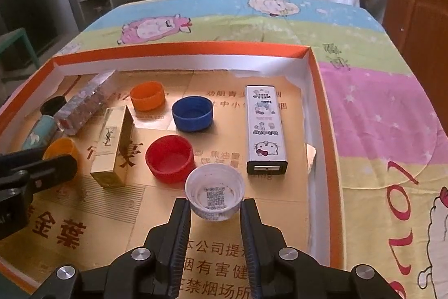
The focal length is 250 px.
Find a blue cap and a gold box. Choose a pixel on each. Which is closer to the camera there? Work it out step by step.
Blue cap: pixel (191, 112), depth ≈ 19.1 cm
Gold box: pixel (109, 167), depth ≈ 14.5 cm
Comparison: 14.5 < 19.1
Closer: gold box
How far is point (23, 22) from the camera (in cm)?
175.1
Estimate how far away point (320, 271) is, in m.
0.07
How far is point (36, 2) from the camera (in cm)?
182.2
